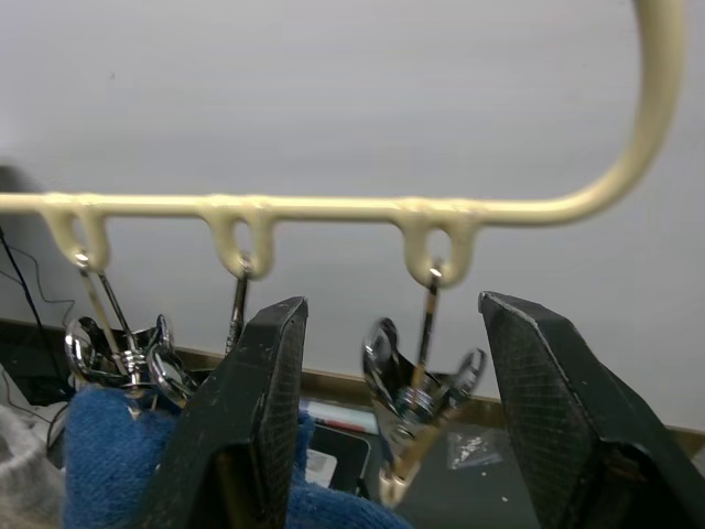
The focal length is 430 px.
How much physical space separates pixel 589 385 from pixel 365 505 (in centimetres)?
8.2

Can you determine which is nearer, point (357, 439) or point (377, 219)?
point (377, 219)

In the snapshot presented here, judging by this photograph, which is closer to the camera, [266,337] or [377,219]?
[266,337]

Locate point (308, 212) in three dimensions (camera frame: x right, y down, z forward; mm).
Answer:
(-14, -15, 132)

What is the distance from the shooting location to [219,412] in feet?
0.206

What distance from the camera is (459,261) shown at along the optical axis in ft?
0.446

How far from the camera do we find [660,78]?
101 mm

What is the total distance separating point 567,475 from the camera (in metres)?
0.064

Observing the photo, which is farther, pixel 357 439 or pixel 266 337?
pixel 357 439

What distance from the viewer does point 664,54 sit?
0.359 feet

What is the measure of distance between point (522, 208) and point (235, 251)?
9.2 cm

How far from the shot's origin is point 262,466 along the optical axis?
0.062 metres

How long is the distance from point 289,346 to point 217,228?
6.1 centimetres

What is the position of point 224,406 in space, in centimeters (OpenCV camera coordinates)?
(-1.9, 2.1, 6.4)

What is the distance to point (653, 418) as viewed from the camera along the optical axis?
61 mm

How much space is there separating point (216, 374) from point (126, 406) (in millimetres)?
72

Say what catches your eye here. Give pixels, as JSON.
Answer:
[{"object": "empty silver end clip", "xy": [416, 387]}]

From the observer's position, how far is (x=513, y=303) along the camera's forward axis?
0.092m
